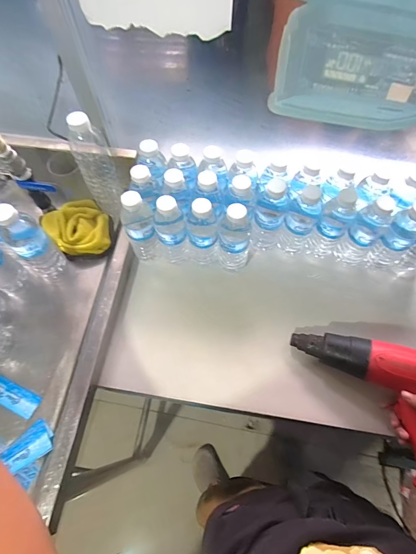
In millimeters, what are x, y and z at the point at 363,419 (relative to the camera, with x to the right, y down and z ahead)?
(258, 237, 544)

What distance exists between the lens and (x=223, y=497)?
58.9cm

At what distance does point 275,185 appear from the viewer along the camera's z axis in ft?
1.776

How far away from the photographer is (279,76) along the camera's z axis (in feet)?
1.594

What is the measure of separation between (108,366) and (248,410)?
0.263 m

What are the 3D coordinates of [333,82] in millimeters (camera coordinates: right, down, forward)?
(185, -286, 483)

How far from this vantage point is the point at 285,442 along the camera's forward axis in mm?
1295

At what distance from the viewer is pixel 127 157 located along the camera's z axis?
616 millimetres

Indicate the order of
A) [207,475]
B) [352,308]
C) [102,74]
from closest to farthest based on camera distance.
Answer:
1. [102,74]
2. [352,308]
3. [207,475]

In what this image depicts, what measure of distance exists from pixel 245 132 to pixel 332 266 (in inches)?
12.48

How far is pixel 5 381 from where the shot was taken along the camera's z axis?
0.545 m

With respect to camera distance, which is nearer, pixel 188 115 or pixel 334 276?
pixel 188 115

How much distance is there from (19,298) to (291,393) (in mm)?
522

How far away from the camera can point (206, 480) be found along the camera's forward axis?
1222 millimetres

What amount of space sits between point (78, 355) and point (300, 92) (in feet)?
1.828

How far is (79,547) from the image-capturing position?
3.719 feet

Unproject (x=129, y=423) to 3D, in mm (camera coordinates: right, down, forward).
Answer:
(-318, 599, 1330)

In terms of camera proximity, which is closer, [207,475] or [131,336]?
[131,336]

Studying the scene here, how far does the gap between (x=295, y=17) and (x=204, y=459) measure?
4.404 ft

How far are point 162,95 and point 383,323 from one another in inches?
22.57

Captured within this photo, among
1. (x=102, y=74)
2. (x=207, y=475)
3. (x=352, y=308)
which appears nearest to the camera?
(x=102, y=74)

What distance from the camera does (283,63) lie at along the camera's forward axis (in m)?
0.468

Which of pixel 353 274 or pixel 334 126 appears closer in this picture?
pixel 334 126
